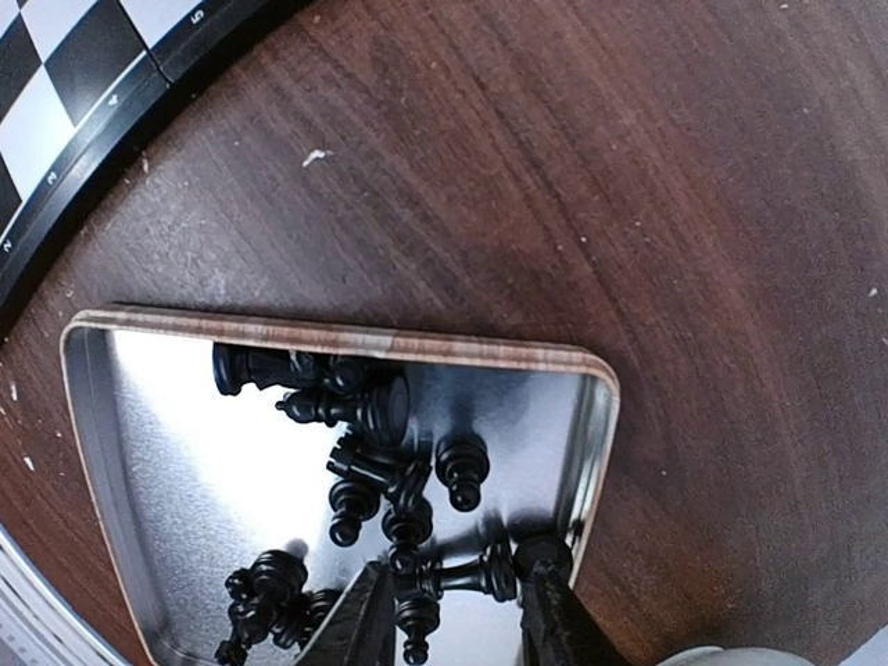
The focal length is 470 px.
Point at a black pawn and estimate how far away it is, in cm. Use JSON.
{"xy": [461, 458], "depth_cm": 12.8}
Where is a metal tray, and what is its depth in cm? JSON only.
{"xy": [204, 479], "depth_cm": 13.7}
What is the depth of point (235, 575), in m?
0.143
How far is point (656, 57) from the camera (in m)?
0.111
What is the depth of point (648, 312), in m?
0.127
